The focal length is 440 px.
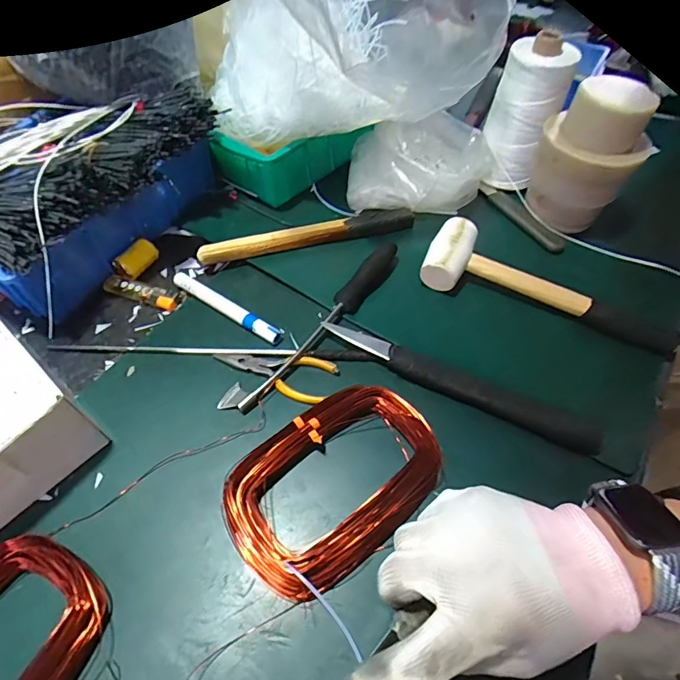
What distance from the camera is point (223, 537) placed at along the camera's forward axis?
1.131 ft

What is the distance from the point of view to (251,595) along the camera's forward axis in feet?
1.052

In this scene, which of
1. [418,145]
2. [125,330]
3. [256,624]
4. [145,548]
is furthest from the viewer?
[418,145]

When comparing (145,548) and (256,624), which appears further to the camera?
(145,548)

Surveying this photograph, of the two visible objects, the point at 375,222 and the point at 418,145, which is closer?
the point at 375,222

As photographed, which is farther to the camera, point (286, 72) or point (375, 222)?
point (375, 222)

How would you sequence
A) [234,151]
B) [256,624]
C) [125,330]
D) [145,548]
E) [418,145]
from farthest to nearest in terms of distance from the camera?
[418,145]
[234,151]
[125,330]
[145,548]
[256,624]

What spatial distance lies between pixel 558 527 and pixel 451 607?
0.085 metres

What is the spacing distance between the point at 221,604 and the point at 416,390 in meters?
0.237

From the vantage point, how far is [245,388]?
16.36 inches

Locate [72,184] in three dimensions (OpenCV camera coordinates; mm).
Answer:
(-247, -143, 404)

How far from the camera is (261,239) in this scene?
1.676 feet

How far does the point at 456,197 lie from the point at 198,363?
1.176ft

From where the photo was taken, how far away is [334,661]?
30.1cm

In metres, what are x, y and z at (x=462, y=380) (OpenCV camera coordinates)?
(0.114, 0.037, 0.405)

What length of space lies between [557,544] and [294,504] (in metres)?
0.199

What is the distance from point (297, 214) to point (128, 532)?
0.410 metres

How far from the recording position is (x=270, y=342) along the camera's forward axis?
17.58 inches

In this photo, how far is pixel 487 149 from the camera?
56.4 cm

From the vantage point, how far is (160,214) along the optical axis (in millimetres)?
535

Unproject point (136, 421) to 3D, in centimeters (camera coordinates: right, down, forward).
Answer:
(-18.6, 7.5, 40.1)

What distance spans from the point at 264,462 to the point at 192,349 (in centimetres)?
15.5

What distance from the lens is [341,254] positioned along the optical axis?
19.82 inches
